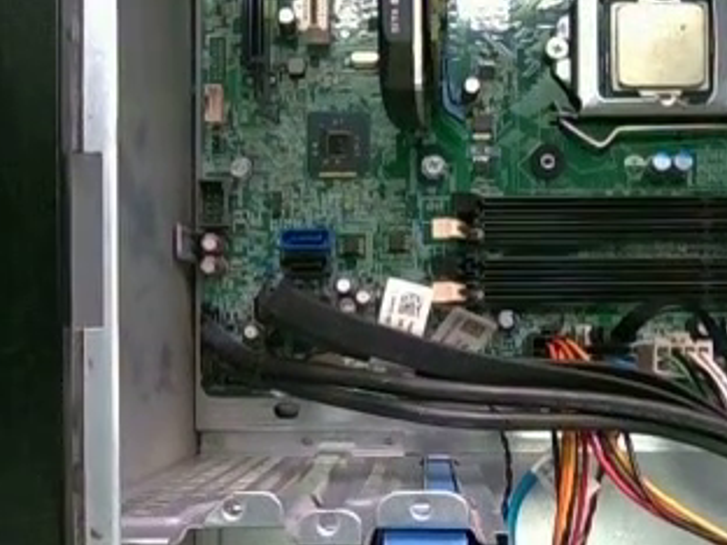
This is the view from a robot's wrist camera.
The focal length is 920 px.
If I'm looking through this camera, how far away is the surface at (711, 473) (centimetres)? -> ~31.8 centimetres
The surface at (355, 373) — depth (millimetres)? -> ~247 millimetres
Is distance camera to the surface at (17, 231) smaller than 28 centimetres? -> Yes
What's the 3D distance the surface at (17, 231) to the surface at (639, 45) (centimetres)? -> ~22.4 centimetres
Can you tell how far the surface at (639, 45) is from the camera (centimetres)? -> ~31.3 centimetres
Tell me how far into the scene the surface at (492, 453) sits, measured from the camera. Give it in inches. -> ~11.2 inches
